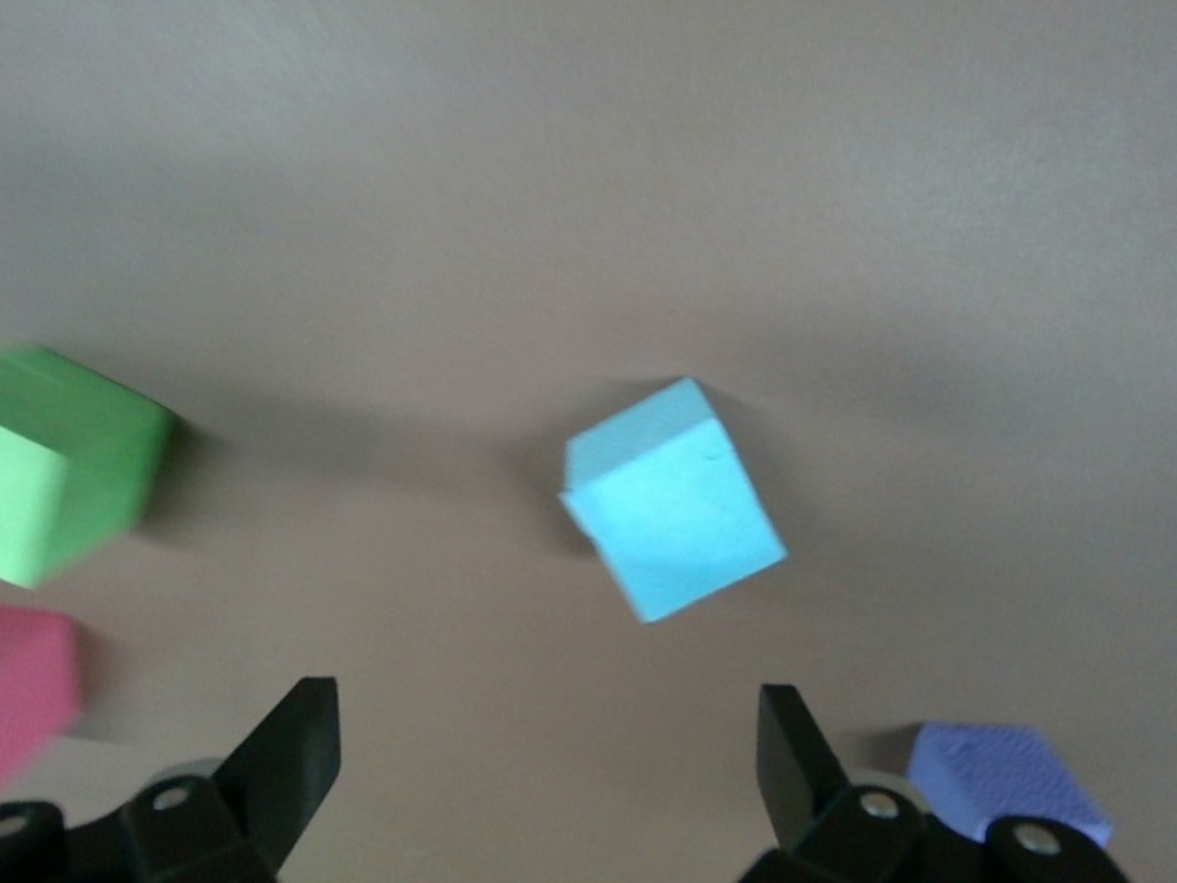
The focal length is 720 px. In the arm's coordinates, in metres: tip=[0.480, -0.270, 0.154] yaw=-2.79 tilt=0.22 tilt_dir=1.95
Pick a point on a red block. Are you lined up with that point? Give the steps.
Red block: at (35, 688)
Going straight down, the gripper lands at: (567, 482)
Offset right in the picture ≈ -0.244 m
Offset up in the picture ≈ -0.086 m
Picture right, in the arm's axes = (cos(yaw), sin(yaw)) = (cos(-2.79), sin(-2.79)) = (-0.939, -0.344)
Picture up, in the arm's axes = (-sin(yaw), cos(yaw)) = (0.344, -0.939)
Move = offset right * picture right + offset up * picture up = -0.244 * (-0.939, -0.344) + (-0.086) * (0.344, -0.939) = (0.200, 0.165) m
New position = tip + move = (0.480, -0.270) + (0.200, 0.165) = (0.680, -0.105) m
Distance to move = sqrt(0.200^2 + 0.165^2) = 0.259 m
Lined up (within 0.02 m)? 0.259 >= 0.02, so no
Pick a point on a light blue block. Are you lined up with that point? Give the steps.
Light blue block: at (670, 501)
Going straight down, the gripper lands at: (567, 482)
Offset right in the picture ≈ 0.038 m
Offset up in the picture ≈ 0.015 m (as if seen from straight overhead; perspective puts the point's pixel below the landing spot)
Picture right, in the arm's axes = (cos(yaw), sin(yaw)) = (cos(-2.79), sin(-2.79)) = (-0.939, -0.344)
Picture up, in the arm's axes = (-sin(yaw), cos(yaw)) = (0.344, -0.939)
Move = offset right * picture right + offset up * picture up = 0.038 * (-0.939, -0.344) + 0.015 * (0.344, -0.939) = (-0.031, -0.027) m
New position = tip + move = (0.480, -0.270) + (-0.031, -0.027) = (0.449, -0.297) m
Distance to move = sqrt((-0.031)^2 + (-0.027)^2) = 0.041 m
Lined up (within 0.02 m)? 0.041 >= 0.02, so no
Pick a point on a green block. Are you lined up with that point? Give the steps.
Green block: at (65, 460)
Going straight down, the gripper lands at: (567, 482)
Offset right in the picture ≈ -0.174 m
Offset up in the picture ≈ 0.034 m
Picture right, in the arm's axes = (cos(yaw), sin(yaw)) = (cos(-2.79), sin(-2.79)) = (-0.939, -0.344)
Picture up, in the arm's axes = (-sin(yaw), cos(yaw)) = (0.344, -0.939)
Move = offset right * picture right + offset up * picture up = -0.174 * (-0.939, -0.344) + 0.034 * (0.344, -0.939) = (0.175, 0.028) m
New position = tip + move = (0.480, -0.270) + (0.175, 0.028) = (0.655, -0.242) m
Distance to move = sqrt(0.175^2 + 0.028^2) = 0.177 m
Lined up (within 0.02 m)? 0.177 >= 0.02, so no
